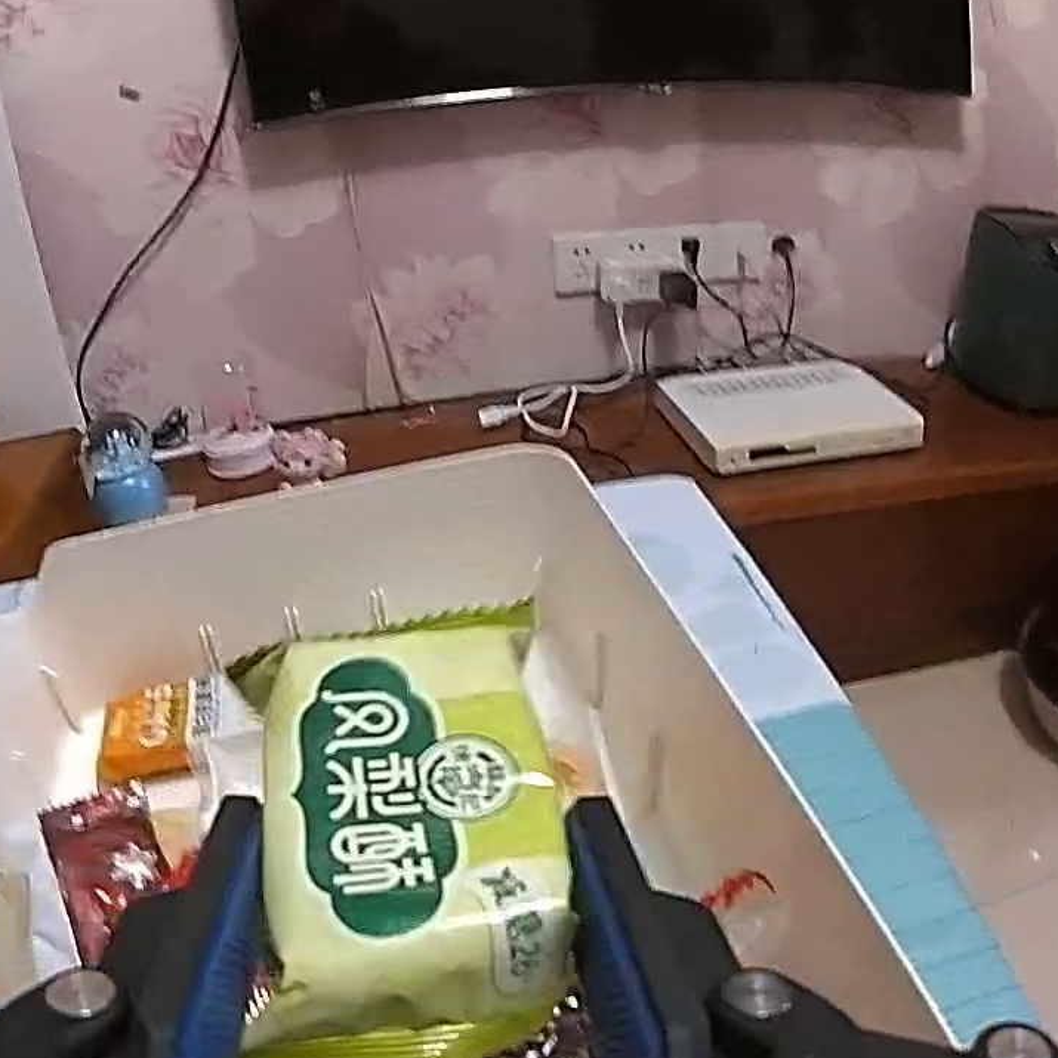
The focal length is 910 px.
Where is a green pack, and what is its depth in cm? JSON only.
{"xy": [415, 850], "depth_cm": 11.1}
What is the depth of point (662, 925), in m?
0.090
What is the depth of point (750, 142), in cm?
117.4
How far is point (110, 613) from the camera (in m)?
0.365
